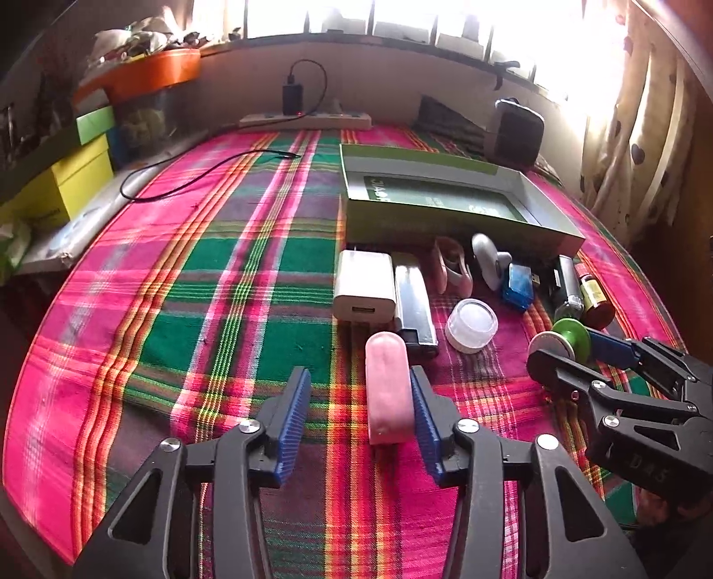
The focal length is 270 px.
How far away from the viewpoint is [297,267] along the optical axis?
0.586ft

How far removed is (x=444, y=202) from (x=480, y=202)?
0.052 m

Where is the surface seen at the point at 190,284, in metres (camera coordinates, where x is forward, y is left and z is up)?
(0.161, 0.111, 0.012)

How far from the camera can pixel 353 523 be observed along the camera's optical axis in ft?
0.275

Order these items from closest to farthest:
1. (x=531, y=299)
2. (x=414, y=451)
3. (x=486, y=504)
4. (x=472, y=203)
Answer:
(x=486, y=504), (x=414, y=451), (x=531, y=299), (x=472, y=203)

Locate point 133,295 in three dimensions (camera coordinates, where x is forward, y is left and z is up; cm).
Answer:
(14.8, 15.8, 0.5)

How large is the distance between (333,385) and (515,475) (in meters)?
0.090

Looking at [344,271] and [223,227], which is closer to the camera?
[344,271]

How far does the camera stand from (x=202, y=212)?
220mm

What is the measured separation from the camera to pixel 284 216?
0.712 ft

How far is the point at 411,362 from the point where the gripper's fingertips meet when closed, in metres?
0.030

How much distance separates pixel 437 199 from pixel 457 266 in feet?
0.397

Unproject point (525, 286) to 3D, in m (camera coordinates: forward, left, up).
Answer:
(0.166, -0.119, 0.012)

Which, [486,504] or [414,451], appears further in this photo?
[414,451]

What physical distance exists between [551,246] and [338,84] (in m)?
0.536

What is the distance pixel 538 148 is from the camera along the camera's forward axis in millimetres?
376

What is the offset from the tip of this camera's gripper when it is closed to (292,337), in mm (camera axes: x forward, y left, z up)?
(12, 33, 16)

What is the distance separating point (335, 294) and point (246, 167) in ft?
0.829

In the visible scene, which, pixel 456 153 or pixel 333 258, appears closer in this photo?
pixel 333 258

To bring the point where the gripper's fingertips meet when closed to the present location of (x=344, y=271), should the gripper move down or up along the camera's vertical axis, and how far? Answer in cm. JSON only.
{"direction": "up", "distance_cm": 5.2}

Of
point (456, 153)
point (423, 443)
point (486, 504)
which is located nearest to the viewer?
point (486, 504)

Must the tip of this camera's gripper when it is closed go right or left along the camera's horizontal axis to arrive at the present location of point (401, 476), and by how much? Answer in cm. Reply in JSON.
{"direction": "right", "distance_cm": 2.0}

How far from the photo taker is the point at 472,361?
0.139 m

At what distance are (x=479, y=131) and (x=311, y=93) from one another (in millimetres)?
379

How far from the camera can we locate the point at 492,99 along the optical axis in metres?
0.461

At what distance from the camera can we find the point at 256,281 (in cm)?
16.7

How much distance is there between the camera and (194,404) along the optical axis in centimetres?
11.0
